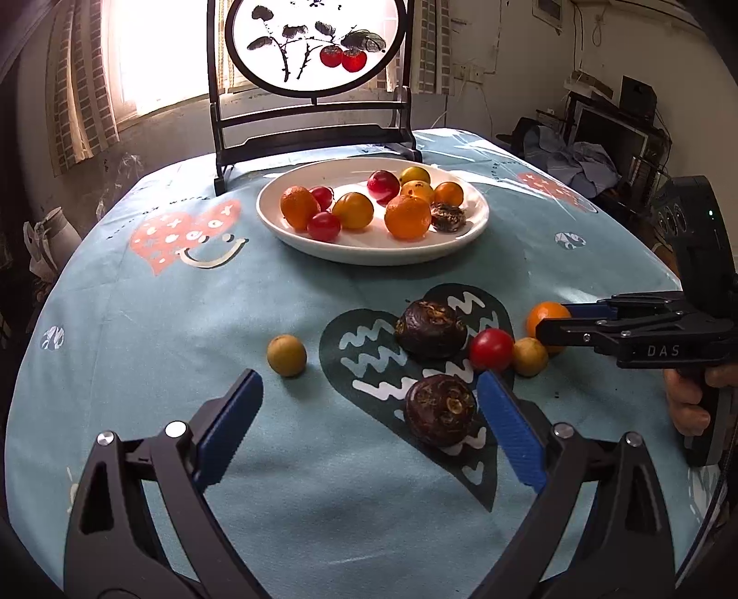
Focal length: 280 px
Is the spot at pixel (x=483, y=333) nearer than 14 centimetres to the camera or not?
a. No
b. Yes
a
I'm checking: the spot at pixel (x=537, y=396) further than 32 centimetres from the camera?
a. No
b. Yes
a
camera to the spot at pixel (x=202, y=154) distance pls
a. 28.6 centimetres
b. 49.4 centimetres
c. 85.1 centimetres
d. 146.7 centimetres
c
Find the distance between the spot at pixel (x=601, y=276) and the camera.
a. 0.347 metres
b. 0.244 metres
b
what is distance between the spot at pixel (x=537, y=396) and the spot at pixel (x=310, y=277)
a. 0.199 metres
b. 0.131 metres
a
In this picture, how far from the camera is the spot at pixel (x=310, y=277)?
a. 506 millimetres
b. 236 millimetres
b
